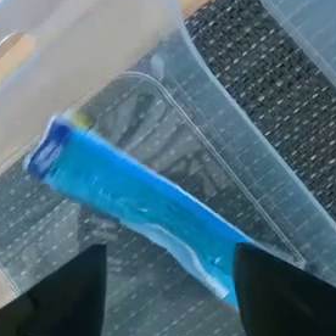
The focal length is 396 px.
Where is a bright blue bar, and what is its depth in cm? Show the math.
Position in the image: (130, 207)
Edges: (133, 230), (166, 179)
Size in the image = sqrt((166 - 133)^2 + (230 - 179)^2) = 61 px
Actual size: about 2.8 cm
Depth = focal length * actual size / size in the image = 396 * 2.8 / 61 = 18.2 cm
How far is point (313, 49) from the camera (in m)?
0.190
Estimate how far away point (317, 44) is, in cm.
19.0
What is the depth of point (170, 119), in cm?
19.6
